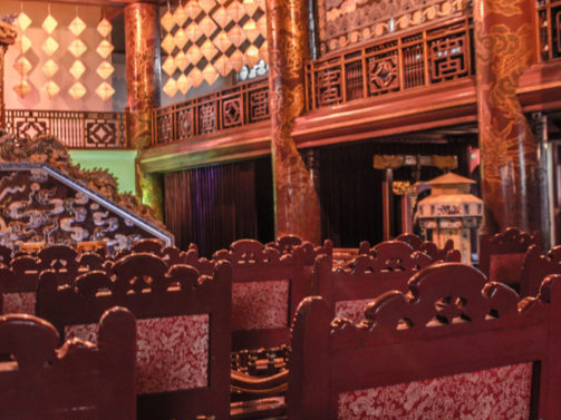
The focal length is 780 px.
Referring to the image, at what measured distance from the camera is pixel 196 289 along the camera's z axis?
198 cm

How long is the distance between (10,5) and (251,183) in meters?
5.43

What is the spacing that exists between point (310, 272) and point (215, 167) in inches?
332

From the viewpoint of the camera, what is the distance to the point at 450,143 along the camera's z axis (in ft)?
32.6

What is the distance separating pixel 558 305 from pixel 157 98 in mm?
11178

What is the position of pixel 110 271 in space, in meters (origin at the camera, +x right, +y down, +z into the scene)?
(-0.43, 0.15, 1.92)

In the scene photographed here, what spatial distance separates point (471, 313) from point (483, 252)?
2512 millimetres

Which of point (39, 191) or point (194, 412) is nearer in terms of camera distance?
point (194, 412)

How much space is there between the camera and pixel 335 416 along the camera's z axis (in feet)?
3.70

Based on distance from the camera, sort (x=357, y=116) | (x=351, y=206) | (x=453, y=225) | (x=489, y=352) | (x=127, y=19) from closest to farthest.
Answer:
(x=489, y=352) → (x=453, y=225) → (x=357, y=116) → (x=351, y=206) → (x=127, y=19)

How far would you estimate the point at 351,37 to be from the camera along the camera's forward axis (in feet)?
27.7

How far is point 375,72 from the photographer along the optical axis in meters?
7.99

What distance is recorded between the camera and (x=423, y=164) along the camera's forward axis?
32.4 feet

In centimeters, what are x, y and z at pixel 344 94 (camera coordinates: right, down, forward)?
(64, -120, 826)

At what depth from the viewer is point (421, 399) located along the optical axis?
1230 millimetres

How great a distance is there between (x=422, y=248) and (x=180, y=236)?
8934 mm

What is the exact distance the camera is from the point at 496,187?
6296mm

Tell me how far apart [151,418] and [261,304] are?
109 cm

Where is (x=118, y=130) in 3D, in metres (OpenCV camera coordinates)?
(-2.61, -1.28, 12.36)

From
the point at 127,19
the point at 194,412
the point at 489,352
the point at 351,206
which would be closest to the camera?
the point at 489,352

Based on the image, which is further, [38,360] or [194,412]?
[194,412]

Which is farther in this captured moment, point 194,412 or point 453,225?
point 453,225

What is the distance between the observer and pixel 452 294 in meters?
1.27
